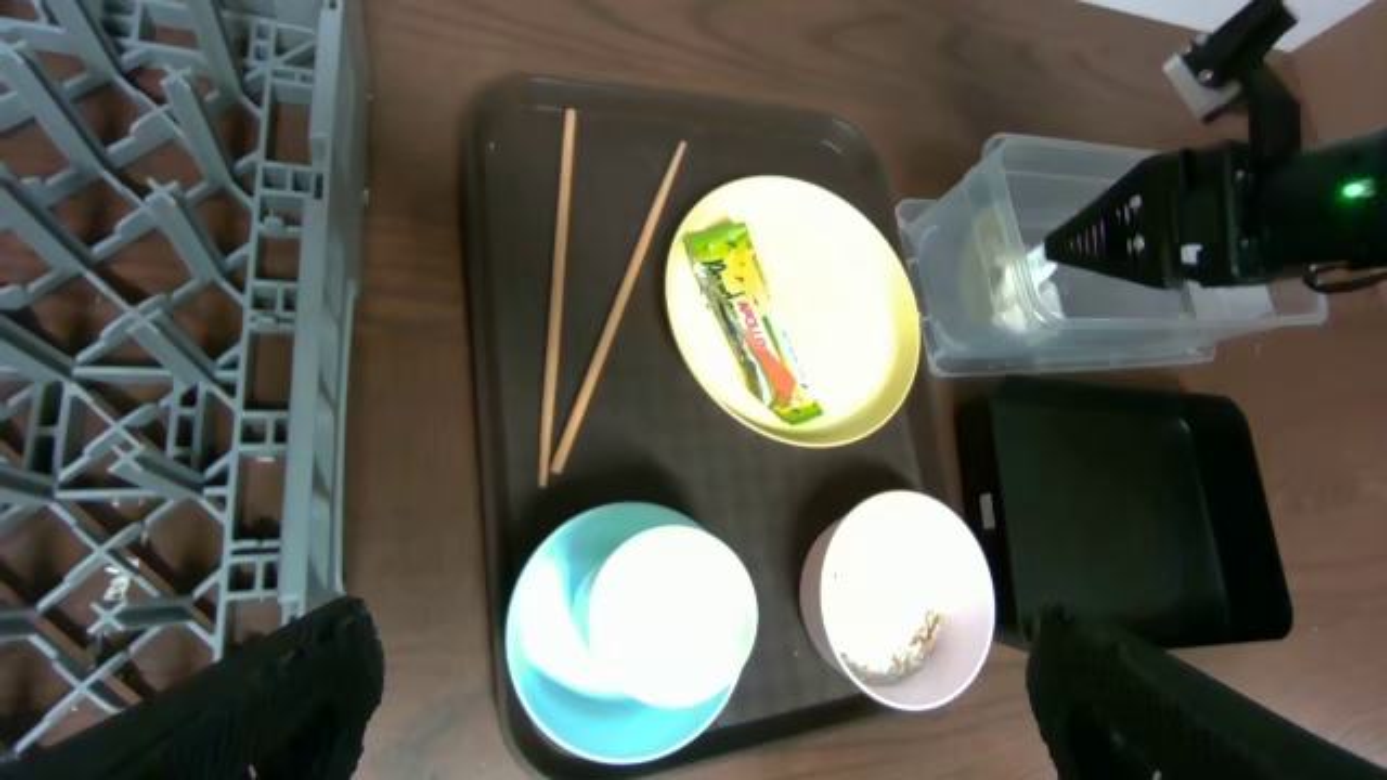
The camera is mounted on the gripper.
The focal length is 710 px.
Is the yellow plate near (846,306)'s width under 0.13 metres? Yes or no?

No.

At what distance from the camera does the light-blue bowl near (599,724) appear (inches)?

13.6 inches.

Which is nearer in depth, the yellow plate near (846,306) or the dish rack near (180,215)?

The dish rack.

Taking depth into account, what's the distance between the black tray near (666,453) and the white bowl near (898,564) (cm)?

16.2 centimetres.

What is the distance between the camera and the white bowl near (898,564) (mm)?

439 millimetres.

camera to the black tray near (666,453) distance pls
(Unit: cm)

41.9 centimetres.

